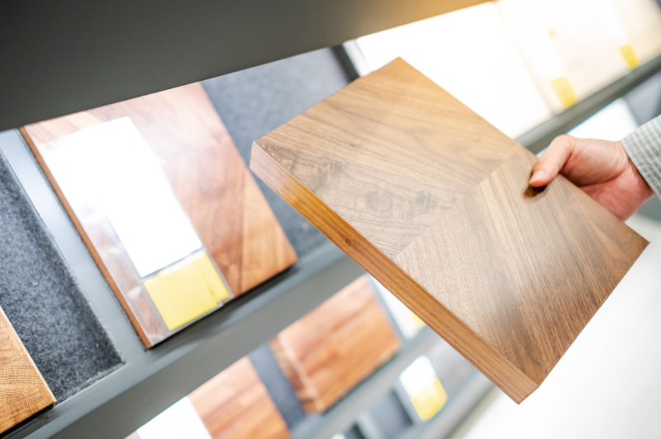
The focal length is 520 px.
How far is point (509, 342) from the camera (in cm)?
41.7
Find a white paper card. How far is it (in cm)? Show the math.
Pixel: (130, 193)
Opposite edges: (87, 129), (175, 261)
Size in the image = sqrt((175 - 87)**2 + (261 - 129)**2) = 159 px
Real size ~ 18.0 cm
Distance = focal length * real size / size in the image = 520 * 18.0 / 159 = 58.9 cm
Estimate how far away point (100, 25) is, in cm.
33.2
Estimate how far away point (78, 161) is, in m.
0.559
